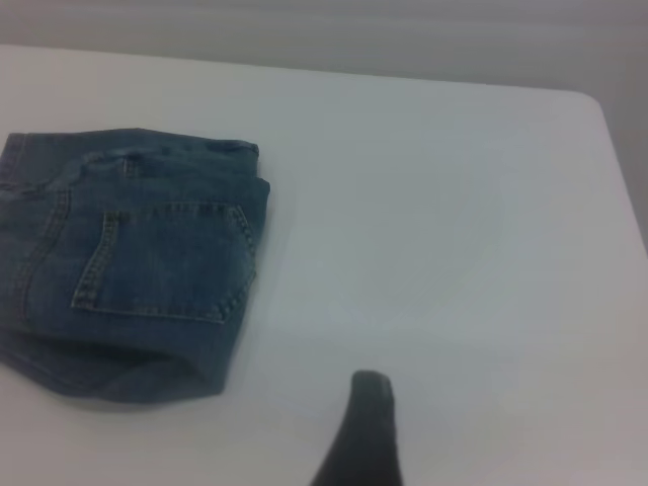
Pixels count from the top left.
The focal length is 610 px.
(1) Estimate the distance from the camera to the point at (465,203). Answer in cm. Roughly is fine. Answer in a sentence.
Solution: Looking through the camera, the point at (465,203) is about 61 cm away.
(2) Which of the point at (326,125) or the point at (196,224) is the shorter distance from the camera? Answer in a sentence.
Solution: Between the point at (326,125) and the point at (196,224), the lens is nearest to the point at (196,224).
(3) how far away is the point at (347,213) from the camera in this shot
Answer in cm. Roughly is fine. Answer in a sentence.
Solution: Seen from the camera, the point at (347,213) lies at a depth of 60 cm.
